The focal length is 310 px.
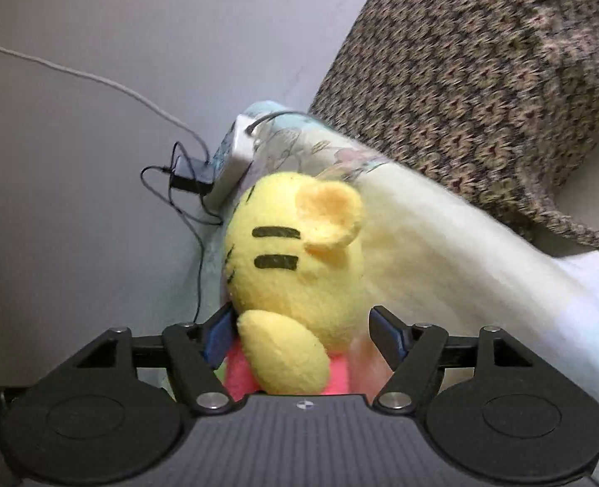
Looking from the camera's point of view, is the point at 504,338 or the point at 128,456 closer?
the point at 128,456

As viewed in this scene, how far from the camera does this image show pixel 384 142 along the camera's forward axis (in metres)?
0.38

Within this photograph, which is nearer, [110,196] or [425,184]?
[425,184]

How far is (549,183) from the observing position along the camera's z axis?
271mm

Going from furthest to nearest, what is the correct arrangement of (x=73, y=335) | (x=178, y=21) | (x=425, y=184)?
(x=73, y=335) > (x=178, y=21) > (x=425, y=184)

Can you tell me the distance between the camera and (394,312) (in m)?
0.15

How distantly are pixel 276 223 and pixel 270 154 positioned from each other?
11.05 inches

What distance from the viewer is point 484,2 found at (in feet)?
0.81

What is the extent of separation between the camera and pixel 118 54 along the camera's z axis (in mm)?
427

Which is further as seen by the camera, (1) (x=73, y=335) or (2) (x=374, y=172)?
(1) (x=73, y=335)

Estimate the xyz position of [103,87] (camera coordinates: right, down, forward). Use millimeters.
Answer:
(-377, -291, 446)

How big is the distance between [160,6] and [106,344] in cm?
61.5

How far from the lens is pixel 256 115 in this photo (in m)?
0.45

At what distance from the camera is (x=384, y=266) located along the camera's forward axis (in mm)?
164

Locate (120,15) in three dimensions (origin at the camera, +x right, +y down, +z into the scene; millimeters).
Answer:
(-342, -422, 388)

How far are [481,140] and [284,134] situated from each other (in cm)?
21.9

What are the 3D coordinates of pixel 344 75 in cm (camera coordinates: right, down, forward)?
(8.3, -31.4, 51.5)

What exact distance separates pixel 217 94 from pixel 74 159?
0.32 meters

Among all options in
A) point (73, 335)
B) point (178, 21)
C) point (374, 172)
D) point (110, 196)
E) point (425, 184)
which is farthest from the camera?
point (73, 335)

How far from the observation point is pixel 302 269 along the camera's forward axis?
0.10 m

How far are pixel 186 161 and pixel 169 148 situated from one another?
5.94 inches

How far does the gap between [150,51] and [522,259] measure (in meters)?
0.62

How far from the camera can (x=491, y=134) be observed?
0.784 ft
